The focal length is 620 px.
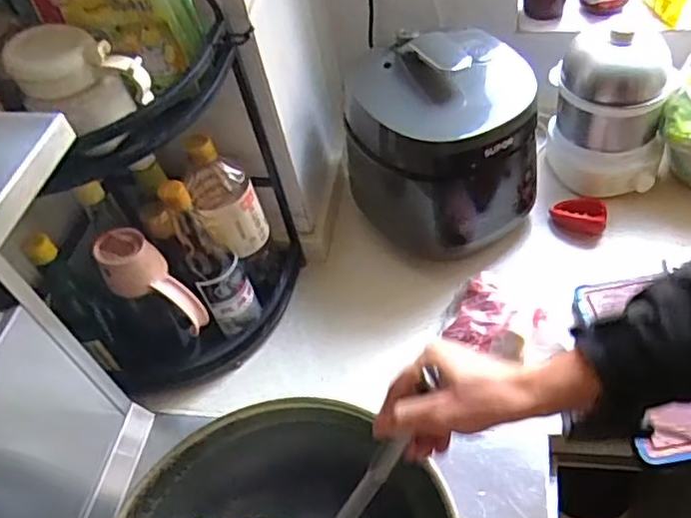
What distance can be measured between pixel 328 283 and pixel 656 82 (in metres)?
0.546

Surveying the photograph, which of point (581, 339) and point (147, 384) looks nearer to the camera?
point (581, 339)

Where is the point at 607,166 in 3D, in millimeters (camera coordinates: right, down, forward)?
(403, -142, 915)

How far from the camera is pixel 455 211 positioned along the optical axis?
0.890m

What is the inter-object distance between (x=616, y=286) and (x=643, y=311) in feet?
1.354

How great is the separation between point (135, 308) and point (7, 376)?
177 mm

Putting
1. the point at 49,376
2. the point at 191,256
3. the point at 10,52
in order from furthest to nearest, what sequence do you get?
1. the point at 49,376
2. the point at 191,256
3. the point at 10,52

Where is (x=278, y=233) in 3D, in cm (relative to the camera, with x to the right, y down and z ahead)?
(-9.3, -3.7, 93.1)

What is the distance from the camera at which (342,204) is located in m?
1.067

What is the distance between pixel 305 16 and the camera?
92.5 cm

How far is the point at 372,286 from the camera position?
94.0 centimetres

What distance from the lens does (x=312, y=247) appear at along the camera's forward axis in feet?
3.109

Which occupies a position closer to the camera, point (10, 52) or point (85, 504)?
point (10, 52)

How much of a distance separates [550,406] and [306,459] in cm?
31.6

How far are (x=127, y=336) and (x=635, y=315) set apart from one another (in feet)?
2.062

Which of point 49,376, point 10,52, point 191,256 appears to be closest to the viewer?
point 10,52

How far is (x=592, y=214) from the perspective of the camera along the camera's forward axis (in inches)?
35.34

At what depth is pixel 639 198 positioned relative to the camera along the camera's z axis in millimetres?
968

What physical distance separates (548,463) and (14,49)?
0.673 m

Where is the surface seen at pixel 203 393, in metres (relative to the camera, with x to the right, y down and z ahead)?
(-0.184, 0.180, 0.846)

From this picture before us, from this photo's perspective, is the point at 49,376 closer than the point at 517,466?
No

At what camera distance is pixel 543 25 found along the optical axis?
3.285 ft

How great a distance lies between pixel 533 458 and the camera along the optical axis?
0.702 m
